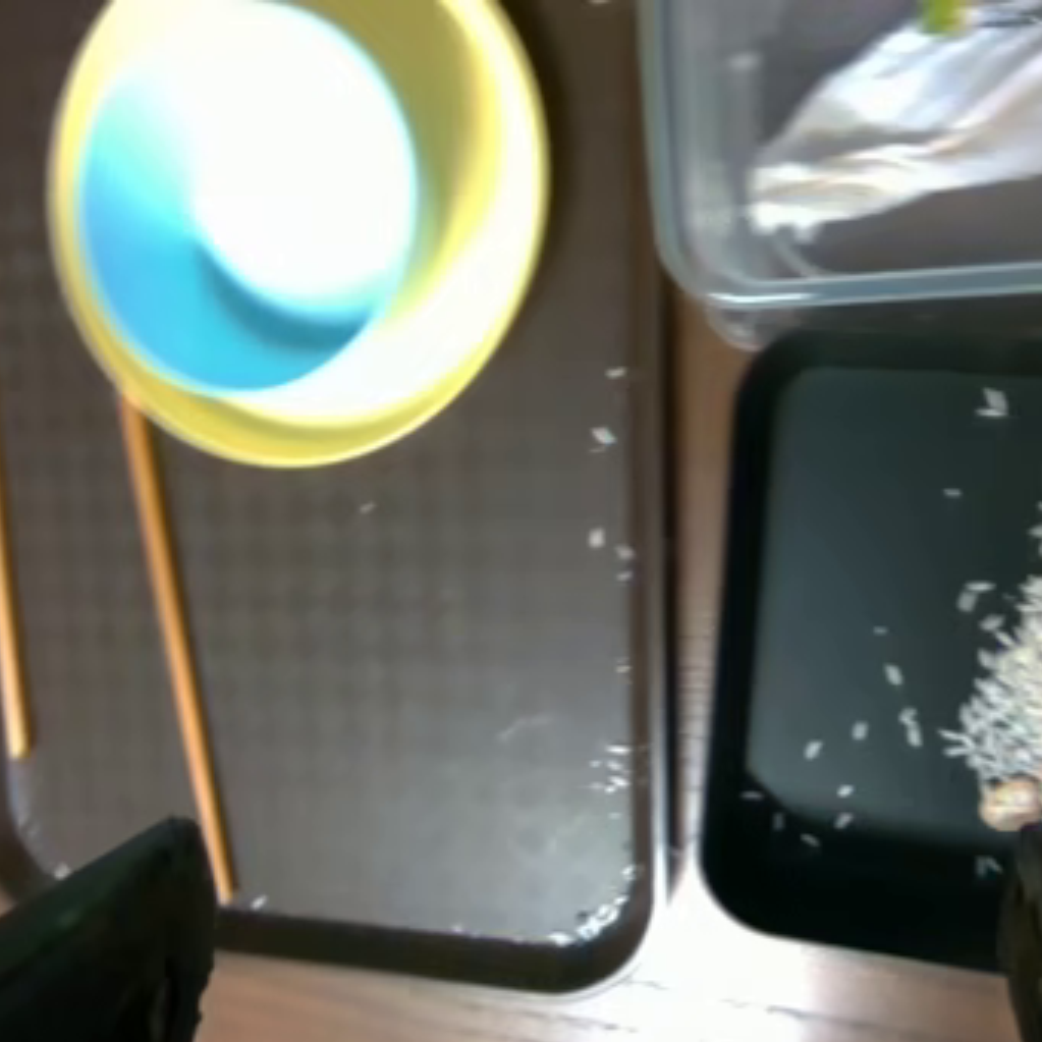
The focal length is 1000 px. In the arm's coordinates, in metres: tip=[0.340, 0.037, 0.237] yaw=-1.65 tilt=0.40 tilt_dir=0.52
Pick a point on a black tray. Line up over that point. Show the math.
Black tray: pixel (860, 545)
Going straight down, the gripper lands at: (768, 577)
Gap right in the picture ≈ 0.029 m
Gap up in the picture ≈ 0.012 m
Picture right, in the arm's axes = (cos(yaw), sin(yaw)) = (cos(-1.65), sin(-1.65)) = (-0.079, -0.997)
Picture up, in the arm's axes = (-sin(yaw), cos(yaw)) = (0.997, -0.079)
Move = gap right * picture right + gap up * picture up = 0.029 * (-0.079, -0.997) + 0.012 * (0.997, -0.079) = (0.010, -0.030) m
New position = tip + move = (0.340, 0.037) + (0.010, -0.030) = (0.350, 0.007) m
Distance to move = sqrt(0.010^2 + (-0.030)^2) = 0.032 m
Lined up already (within 0.02 m)? 0.032 >= 0.02, so no
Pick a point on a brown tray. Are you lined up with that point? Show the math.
Brown tray: pixel (432, 640)
Going straight down, the gripper lands at: (768, 577)
Gap right in the picture ≈ -0.121 m
Gap up in the picture ≈ -0.028 m
Picture right, in the arm's axes = (cos(yaw), sin(yaw)) = (cos(-1.65), sin(-1.65)) = (-0.079, -0.997)
Picture up, in the arm's axes = (-sin(yaw), cos(yaw)) = (0.997, -0.079)
Move = gap right * picture right + gap up * picture up = -0.121 * (-0.079, -0.997) + (-0.028) * (0.997, -0.079) = (-0.018, 0.123) m
New position = tip + move = (0.340, 0.037) + (-0.018, 0.123) = (0.322, 0.160) m
Distance to move = sqrt((-0.018)^2 + 0.123^2) = 0.124 m
Lined up (within 0.02 m)? 0.124 >= 0.02, so no
